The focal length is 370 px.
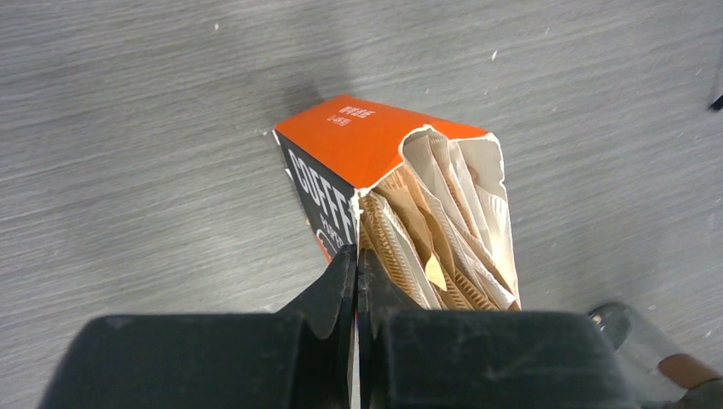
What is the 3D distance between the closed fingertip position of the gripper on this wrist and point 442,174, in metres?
0.048

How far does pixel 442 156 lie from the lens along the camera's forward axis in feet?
0.499

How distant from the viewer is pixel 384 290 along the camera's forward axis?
0.306 feet

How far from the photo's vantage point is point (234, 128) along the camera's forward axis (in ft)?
0.836

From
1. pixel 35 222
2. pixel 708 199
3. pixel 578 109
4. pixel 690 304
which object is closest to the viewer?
pixel 35 222

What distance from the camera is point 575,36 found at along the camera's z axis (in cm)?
29.7

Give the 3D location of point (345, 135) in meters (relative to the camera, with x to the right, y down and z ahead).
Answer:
(-0.008, -0.035, 0.180)

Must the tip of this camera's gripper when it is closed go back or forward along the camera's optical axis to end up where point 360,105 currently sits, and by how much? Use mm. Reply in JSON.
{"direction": "forward", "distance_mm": 69}

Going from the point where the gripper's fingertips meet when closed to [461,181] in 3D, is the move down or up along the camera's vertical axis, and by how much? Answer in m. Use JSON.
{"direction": "up", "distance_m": 0.028}

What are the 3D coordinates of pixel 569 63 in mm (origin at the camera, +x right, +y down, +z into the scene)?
(173, -119, 303)

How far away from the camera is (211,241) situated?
276mm

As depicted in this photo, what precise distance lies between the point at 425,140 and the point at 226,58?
0.161 m

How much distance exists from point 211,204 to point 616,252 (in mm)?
401

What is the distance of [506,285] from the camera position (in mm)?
147

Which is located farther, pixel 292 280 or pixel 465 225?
pixel 292 280

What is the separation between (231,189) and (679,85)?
16.07 inches

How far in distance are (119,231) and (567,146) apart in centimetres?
36.9

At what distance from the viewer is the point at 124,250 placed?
0.262 metres

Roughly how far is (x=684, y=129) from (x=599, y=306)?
20.0 centimetres

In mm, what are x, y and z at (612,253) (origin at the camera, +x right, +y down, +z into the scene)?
(266, 49, 386)

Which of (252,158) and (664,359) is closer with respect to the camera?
(252,158)

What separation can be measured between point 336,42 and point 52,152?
19.8cm

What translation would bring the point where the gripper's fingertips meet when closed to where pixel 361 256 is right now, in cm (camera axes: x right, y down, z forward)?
(0.2, -0.1, -2.5)

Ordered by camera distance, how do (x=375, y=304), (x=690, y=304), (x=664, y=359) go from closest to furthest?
1. (x=375, y=304)
2. (x=664, y=359)
3. (x=690, y=304)

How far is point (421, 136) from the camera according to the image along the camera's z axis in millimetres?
154

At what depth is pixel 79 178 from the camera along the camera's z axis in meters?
0.241

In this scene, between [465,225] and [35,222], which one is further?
[35,222]
